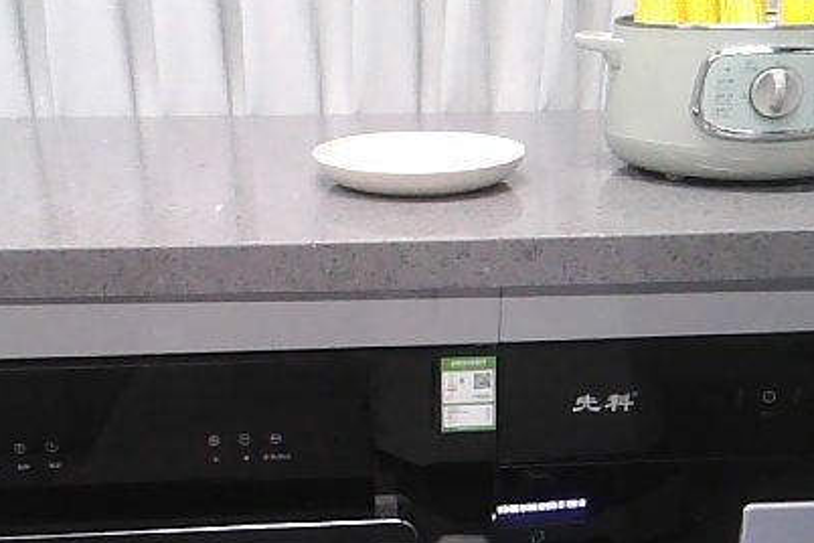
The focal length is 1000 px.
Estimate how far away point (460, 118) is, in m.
1.267
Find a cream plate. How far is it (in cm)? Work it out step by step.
Location: (432, 175)
Endpoints: (320, 164), (517, 164)
Size in pixels = 517 − 320 = 197 px
True size ≈ 17.1 cm
Distance from the camera = focal length × true size / size in pixels = 1000 × 17.1 / 197 = 86.8 cm
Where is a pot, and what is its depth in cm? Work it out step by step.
Location: (768, 100)
Endpoints: (746, 25), (749, 179)
Size in pixels = √((749 − 746)² + (179 − 25)²) = 154 px
True size ≈ 12.5 cm
Distance from the camera = focal length × true size / size in pixels = 1000 × 12.5 / 154 = 81.2 cm
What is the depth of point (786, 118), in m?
0.821
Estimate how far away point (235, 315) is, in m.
0.763
